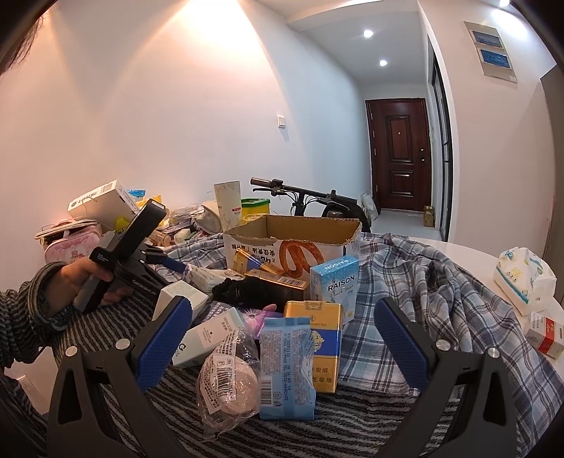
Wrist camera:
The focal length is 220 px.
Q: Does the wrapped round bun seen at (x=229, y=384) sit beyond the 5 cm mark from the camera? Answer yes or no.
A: Yes.
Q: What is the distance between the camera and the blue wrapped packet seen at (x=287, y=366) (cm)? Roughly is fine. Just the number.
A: 14
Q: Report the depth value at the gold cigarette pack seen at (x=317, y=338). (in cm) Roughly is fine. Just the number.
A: 18
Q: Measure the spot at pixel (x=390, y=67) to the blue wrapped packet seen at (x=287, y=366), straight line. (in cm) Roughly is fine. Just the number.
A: 375
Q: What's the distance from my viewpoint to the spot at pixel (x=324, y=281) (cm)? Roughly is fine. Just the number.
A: 22
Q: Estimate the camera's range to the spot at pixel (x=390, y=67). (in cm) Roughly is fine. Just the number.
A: 222
